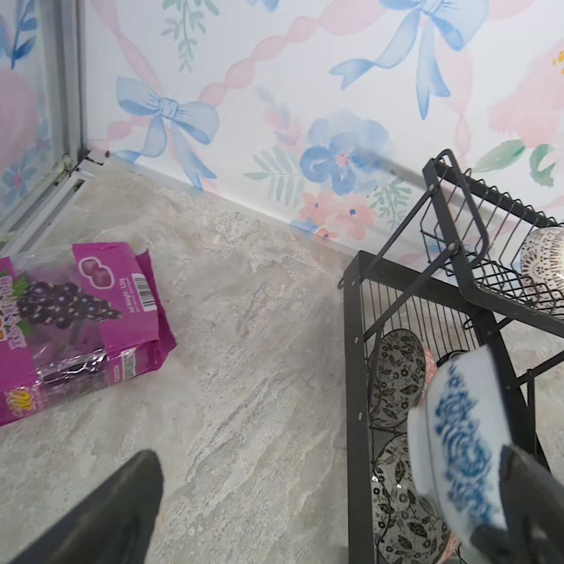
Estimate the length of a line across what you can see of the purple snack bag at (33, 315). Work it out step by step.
Real span ≈ 13.5 cm
Edge pixels: (15, 256), (60, 402)
Apparent span = √((60 - 15)² + (402 - 256)²) = 153 px
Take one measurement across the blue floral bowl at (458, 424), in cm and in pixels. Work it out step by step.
Real span ≈ 5.9 cm
Edge pixels: (410, 459), (510, 438)
Apparent span = √((510 - 410)² + (459 - 438)²) = 102 px
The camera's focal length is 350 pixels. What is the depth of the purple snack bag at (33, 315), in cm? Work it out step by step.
Distance from the camera = focal length · real span / apparent span = 350 · 13.5 / 153 = 30.9 cm
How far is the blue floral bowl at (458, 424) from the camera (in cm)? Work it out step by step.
Distance from the camera = focal length · real span / apparent span = 350 · 5.9 / 102 = 20.2 cm
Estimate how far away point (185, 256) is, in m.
0.499
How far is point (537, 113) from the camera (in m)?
0.535
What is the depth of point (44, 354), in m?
0.297
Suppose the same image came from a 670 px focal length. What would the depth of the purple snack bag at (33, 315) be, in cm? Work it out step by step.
Distance from the camera = focal length · real span / apparent span = 670 · 13.5 / 153 = 59.1 cm
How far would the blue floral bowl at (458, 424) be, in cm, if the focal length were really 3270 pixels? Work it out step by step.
Distance from the camera = focal length · real span / apparent span = 3270 · 5.9 / 102 = 189.1 cm
